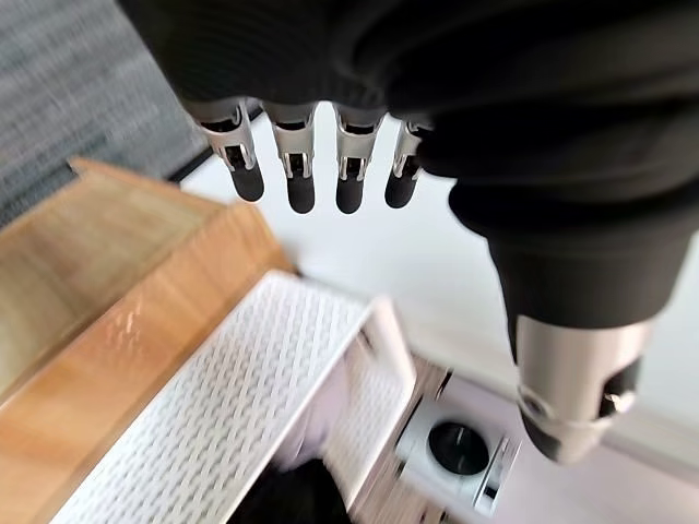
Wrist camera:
the point at x=128, y=473 depth estimate (inches):
12.9
the point at x=162, y=372 depth estimate (inches):
14.6
the point at x=475, y=104 depth estimate (inches):
2.1
the point at x=606, y=360 depth estimate (inches):
2.6
the point at x=292, y=153 depth estimate (inches):
5.7
the point at x=187, y=214 depth estimate (inches):
15.7
the point at x=437, y=259 depth (inches):
17.5
